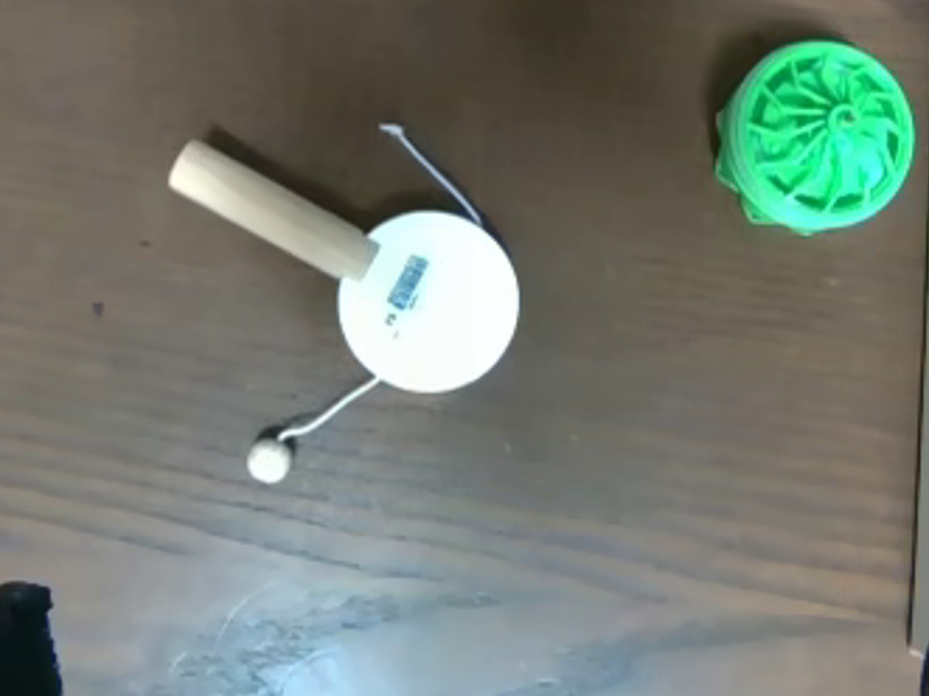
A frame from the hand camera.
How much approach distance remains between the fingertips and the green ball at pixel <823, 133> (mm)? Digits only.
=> 171
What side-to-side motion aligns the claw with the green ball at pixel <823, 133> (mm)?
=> 93 right
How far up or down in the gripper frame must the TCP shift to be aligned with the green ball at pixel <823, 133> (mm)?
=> 8 up
